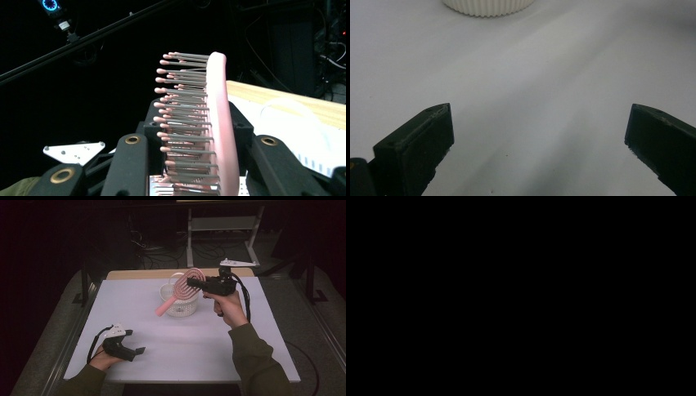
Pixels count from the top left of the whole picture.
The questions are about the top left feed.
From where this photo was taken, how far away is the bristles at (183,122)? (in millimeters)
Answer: Roughly 78 millimeters
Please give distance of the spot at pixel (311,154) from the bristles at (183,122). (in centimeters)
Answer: Roughly 32.9 centimeters
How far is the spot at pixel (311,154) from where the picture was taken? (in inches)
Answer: Roughly 11.7 inches
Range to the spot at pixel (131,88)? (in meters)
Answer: Roughly 1.071 meters
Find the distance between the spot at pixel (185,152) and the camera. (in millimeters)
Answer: Roughly 73 millimeters
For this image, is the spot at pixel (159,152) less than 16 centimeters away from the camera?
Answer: Yep
